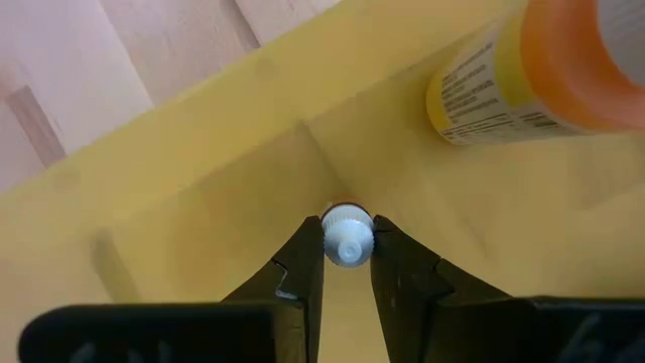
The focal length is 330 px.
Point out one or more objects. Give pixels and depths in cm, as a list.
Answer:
- tray (202,202): 13.8 cm
- larger orange bottle (524,71): 6.5 cm

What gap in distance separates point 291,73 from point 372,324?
110 millimetres

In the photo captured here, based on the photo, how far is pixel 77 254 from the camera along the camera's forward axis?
0.142m

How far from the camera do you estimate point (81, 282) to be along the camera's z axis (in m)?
0.142

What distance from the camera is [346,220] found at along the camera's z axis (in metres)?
0.097

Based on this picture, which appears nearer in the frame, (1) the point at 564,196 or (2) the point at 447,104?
(2) the point at 447,104

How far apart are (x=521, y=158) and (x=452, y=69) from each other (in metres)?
0.056

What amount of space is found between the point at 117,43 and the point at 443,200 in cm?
15.0

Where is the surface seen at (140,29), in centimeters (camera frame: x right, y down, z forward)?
(-7.4, -6.2, 13.5)

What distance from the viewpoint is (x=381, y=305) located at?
94 millimetres

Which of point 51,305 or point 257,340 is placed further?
point 51,305

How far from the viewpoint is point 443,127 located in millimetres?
119

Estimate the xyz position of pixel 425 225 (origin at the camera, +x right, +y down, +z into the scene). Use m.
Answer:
(0.044, 0.019, 0.135)

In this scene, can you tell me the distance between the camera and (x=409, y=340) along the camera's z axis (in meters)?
0.073

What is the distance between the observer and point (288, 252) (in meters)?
0.079

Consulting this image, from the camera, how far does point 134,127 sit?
0.137 metres

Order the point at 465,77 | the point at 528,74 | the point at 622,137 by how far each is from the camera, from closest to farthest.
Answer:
the point at 528,74 < the point at 465,77 < the point at 622,137

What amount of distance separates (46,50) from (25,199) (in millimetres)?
64
